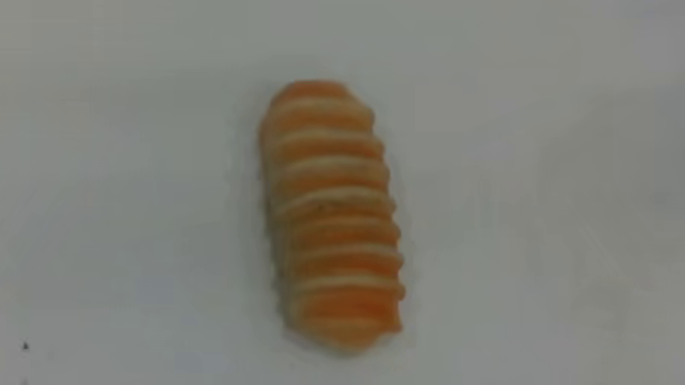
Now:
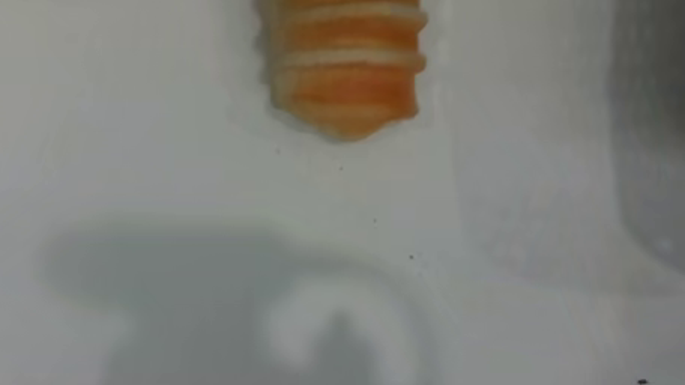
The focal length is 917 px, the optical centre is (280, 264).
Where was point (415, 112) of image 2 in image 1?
[399, 328]
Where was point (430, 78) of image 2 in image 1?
[412, 310]
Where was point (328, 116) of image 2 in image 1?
[330, 327]
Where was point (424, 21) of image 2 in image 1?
[401, 261]
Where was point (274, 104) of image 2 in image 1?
[287, 327]
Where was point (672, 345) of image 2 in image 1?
out of view
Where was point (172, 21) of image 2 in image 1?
[206, 270]
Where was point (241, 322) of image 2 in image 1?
out of view
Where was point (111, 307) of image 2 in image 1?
out of view
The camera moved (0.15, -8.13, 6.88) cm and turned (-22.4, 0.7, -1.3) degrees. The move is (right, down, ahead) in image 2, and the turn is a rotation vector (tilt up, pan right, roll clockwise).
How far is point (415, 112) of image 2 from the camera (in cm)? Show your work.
Match in image 1: (399, 328)
Lens distortion: small
Without the rotation = (399, 328) rotated by (22.4, -0.7, 1.3) degrees = (396, -38)
Shift in y = -38 − 112 = -150 px
Pixels from centre = -38 − 264 = -302 px
Depth = (focal length × move down − pixels from centre × move ahead) / shift = (917 × (-8.13) − (-302) × 6.88) / (-150) = (-7455.21 − (-2077.76)) / (-150) = -5377.45 / (-150) = 35.8 cm
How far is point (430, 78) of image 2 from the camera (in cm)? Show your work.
Match in image 1: (412, 310)
Lens distortion: small
Without the rotation = (412, 310) rotated by (22.4, -0.7, 1.3) degrees = (411, -58)
Shift in y = -58 − 78 = -136 px
Pixels from centre = -58 − 264 = -322 px
Depth = (focal length × move down − pixels from centre × move ahead) / shift = (917 × (-8.13) − (-322) × 6.88) / (-136) = (-7455.21 − (-2215.36)) / (-136) = -5239.85 / (-136) = 38.5 cm
